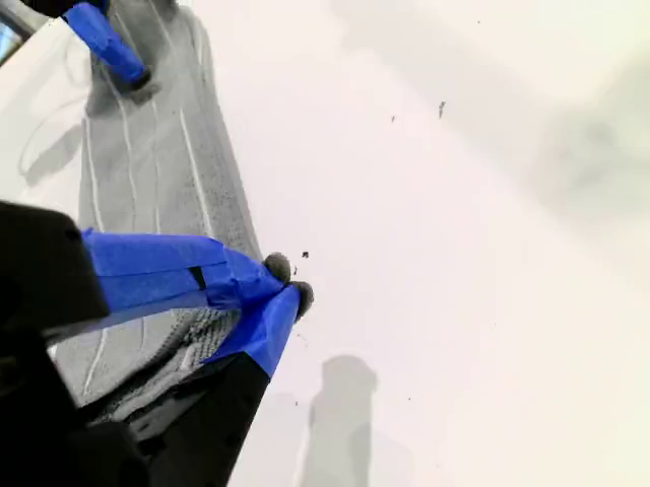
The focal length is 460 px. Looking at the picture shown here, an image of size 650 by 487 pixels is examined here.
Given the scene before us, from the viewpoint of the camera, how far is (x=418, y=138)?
6.84 inches

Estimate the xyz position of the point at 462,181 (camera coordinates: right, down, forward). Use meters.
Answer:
(0.046, -0.021, 0.158)

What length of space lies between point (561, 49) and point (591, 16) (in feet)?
0.046

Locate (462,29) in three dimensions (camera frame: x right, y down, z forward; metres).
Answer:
(0.053, -0.084, 0.181)

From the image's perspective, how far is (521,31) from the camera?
16.7cm

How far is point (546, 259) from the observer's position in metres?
0.135

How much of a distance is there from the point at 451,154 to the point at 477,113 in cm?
1.8

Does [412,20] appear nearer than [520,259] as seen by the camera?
No

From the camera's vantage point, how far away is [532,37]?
0.537 feet

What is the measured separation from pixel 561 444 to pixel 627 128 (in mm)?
92

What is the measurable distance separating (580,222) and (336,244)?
0.082m

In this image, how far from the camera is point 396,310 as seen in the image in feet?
0.502

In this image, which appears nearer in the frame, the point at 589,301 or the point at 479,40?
the point at 589,301

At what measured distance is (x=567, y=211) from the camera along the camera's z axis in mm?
137

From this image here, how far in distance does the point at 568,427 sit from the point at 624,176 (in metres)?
0.072

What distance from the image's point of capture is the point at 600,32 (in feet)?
0.494

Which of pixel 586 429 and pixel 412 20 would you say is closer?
pixel 586 429

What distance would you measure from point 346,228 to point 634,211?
92mm

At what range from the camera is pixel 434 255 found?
0.154m

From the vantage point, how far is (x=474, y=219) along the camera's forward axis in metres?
0.151

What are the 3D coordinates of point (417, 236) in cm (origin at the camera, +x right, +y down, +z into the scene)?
(3.1, -0.2, 15.9)
